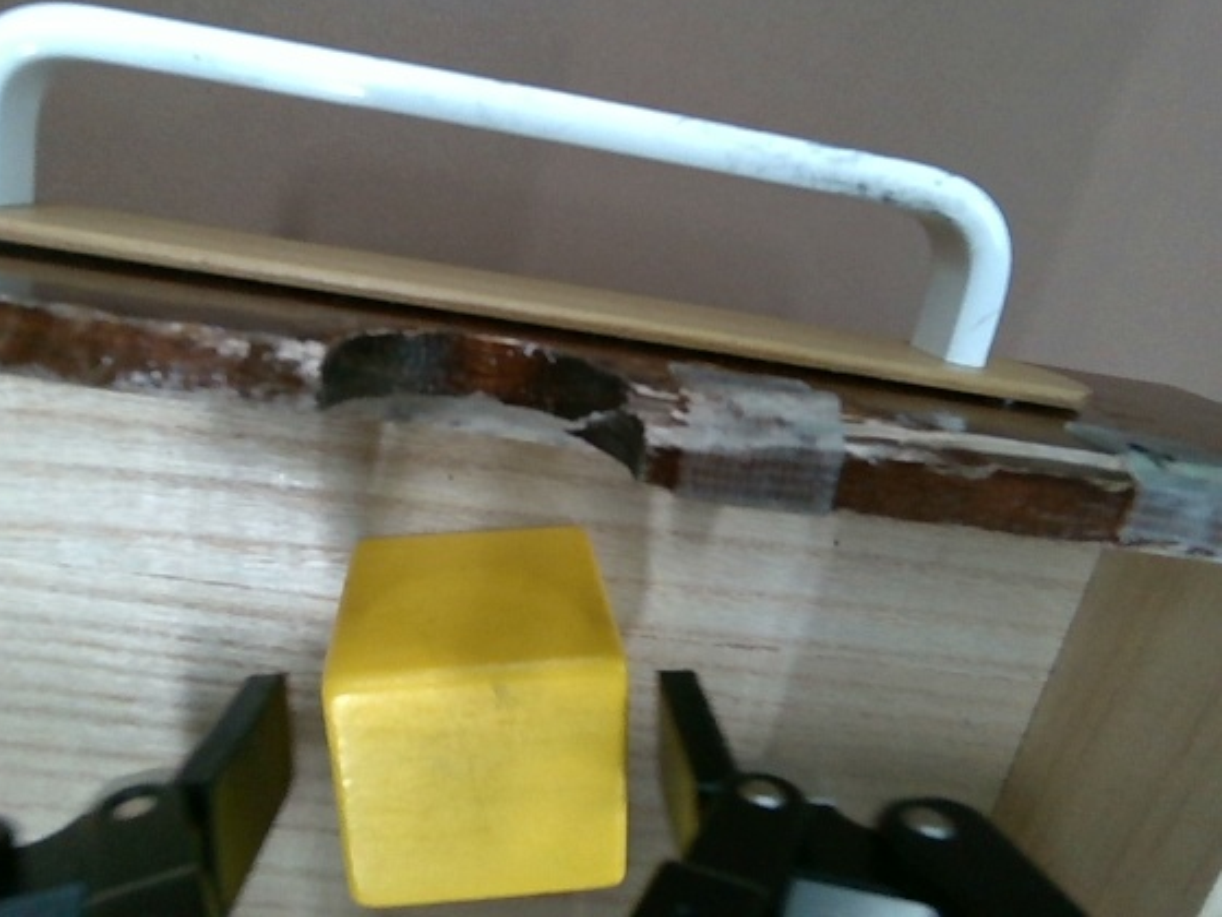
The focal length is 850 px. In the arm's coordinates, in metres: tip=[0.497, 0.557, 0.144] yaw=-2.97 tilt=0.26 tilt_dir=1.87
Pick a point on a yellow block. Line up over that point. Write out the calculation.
Yellow block: pixel (476, 660)
Spot straight below the gripper: (473, 704)
Error right in the image: about 0.002 m
Error up in the image: about 0.027 m
Image right, in the arm's axes = (cos(yaw), sin(yaw)) = (cos(-2.97), sin(-2.97)) = (-0.985, -0.171)
Image up, in the arm's axes = (-sin(yaw), cos(yaw)) = (0.171, -0.985)
Move = error right * image right + error up * image up = 0.002 * (-0.985, -0.171) + 0.027 * (0.171, -0.985) = (0.003, -0.027) m
New position = tip + move = (0.497, 0.557) + (0.003, -0.027) = (0.500, 0.530) m
Distance to move = sqrt(0.003^2 + (-0.027)^2) = 0.027 m
Lined up already (within 0.02 m)? 0.027 >= 0.02, so no
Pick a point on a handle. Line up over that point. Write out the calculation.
Handle: pixel (3, 70)
Spot straight below the gripper: (473, 704)
Error right in the image: about -0.062 m
Error up in the image: about 0.116 m
Image right, in the arm's axes = (cos(yaw), sin(yaw)) = (cos(-2.97), sin(-2.97)) = (-0.985, -0.171)
Image up, in the arm's axes = (-sin(yaw), cos(yaw)) = (0.171, -0.985)
Move = error right * image right + error up * image up = -0.062 * (-0.985, -0.171) + 0.116 * (0.171, -0.985) = (0.081, -0.104) m
New position = tip + move = (0.497, 0.557) + (0.081, -0.104) = (0.578, 0.453) m
Distance to move = sqrt(0.081^2 + (-0.104)^2) = 0.132 m
Lined up already (within 0.02 m)? 0.132 >= 0.02, so no
